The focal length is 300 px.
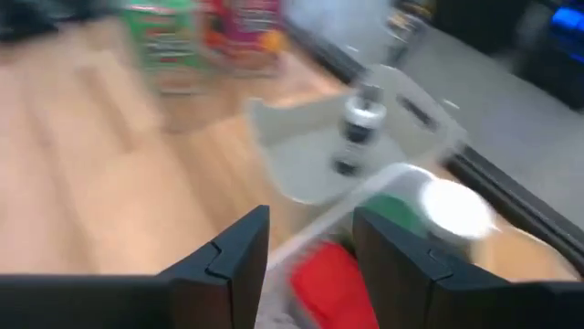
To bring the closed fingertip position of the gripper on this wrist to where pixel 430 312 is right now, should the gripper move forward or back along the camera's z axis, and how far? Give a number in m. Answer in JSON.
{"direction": "back", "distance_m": 0.050}

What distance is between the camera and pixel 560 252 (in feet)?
0.984

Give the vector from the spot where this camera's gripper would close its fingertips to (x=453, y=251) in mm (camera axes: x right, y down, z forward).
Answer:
(100, 39, 90)

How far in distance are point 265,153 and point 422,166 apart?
6.98 inches

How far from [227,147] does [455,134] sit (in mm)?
258

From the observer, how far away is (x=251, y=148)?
37.4 cm

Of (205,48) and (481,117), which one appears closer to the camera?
(205,48)

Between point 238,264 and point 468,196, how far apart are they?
210 mm

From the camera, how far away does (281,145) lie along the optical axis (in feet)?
1.240

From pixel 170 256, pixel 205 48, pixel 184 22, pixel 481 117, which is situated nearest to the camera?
pixel 170 256

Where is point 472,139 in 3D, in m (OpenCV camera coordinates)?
(0.991, -0.144, 1.593)

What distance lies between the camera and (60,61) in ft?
1.490

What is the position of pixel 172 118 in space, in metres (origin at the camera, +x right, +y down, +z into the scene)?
(-0.156, -0.064, 0.397)

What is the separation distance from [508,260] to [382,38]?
7.314 feet

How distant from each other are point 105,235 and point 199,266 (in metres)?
0.294

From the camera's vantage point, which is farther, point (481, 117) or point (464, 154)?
point (481, 117)

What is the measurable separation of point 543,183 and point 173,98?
1.766 m

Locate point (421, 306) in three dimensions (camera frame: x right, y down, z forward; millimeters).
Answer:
(28, 30, 62)

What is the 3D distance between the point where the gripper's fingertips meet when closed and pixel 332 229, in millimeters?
127

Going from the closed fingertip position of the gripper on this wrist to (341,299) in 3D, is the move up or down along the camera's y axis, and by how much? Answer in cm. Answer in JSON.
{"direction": "down", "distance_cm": 7.0}

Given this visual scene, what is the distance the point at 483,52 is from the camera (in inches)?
81.11

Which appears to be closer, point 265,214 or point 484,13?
point 265,214

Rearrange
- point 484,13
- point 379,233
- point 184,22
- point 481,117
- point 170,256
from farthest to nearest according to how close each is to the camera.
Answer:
point 484,13
point 481,117
point 184,22
point 170,256
point 379,233

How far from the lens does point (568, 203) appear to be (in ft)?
4.564

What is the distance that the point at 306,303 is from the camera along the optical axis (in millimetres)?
198

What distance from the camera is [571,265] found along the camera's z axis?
29.6 cm

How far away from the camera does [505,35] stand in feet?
6.281
